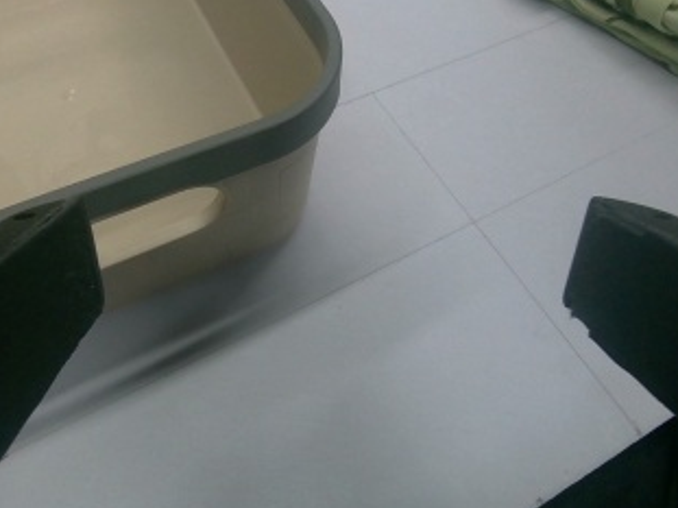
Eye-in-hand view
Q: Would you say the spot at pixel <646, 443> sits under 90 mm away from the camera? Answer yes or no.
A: No.
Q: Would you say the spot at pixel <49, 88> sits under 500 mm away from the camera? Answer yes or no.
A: Yes.
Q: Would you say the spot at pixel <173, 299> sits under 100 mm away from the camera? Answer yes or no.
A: No.
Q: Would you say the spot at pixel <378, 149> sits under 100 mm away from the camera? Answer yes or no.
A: No.
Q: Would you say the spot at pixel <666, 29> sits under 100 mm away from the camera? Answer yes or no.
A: No.
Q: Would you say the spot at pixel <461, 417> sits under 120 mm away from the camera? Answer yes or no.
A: No.
